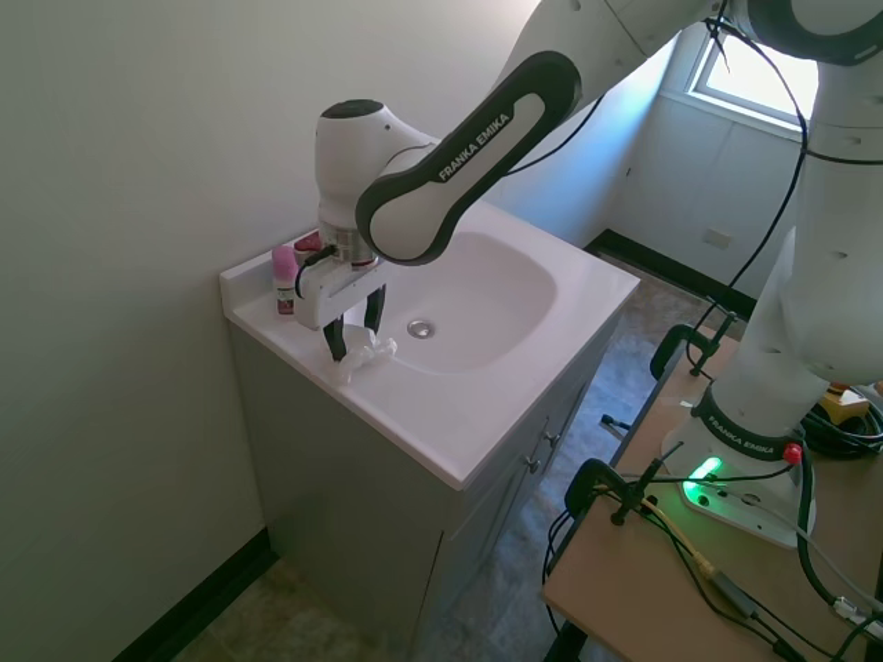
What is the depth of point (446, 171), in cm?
50.5
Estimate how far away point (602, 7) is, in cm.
45.4
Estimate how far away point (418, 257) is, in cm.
55.2
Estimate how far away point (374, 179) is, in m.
0.612
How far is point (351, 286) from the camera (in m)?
0.704
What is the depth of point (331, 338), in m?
0.748
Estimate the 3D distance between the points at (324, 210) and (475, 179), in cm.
21.6
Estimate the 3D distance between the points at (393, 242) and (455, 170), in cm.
9.3
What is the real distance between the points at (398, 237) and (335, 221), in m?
0.136
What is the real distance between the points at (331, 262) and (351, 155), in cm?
13.8
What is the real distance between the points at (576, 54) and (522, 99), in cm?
5.9
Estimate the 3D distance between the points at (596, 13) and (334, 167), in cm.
29.9
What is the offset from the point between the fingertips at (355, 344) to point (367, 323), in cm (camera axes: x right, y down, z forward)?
1.6, -3.1, 1.6
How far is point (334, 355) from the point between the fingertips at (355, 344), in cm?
4.3
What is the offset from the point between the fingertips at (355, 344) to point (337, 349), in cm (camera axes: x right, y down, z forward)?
-1.7, 0.7, -4.9
